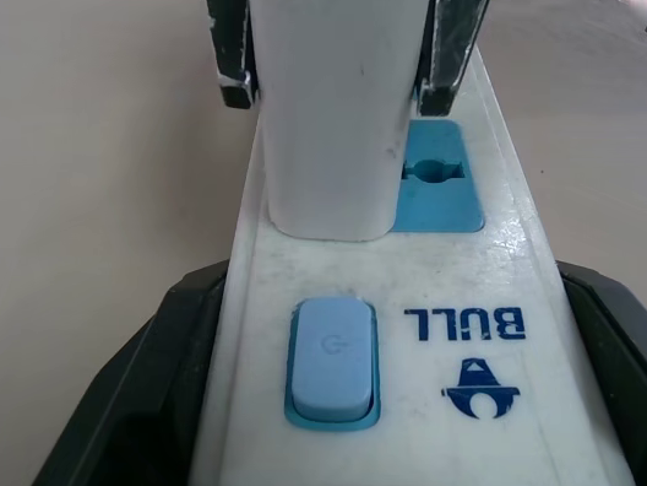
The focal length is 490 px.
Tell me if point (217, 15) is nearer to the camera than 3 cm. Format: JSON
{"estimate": false}
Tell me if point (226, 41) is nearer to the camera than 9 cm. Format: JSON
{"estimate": true}
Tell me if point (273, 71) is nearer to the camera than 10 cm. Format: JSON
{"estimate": true}
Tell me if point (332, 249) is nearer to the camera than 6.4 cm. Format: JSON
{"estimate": false}
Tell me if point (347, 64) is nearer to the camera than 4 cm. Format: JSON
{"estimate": false}
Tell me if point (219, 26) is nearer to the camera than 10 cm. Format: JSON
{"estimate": true}
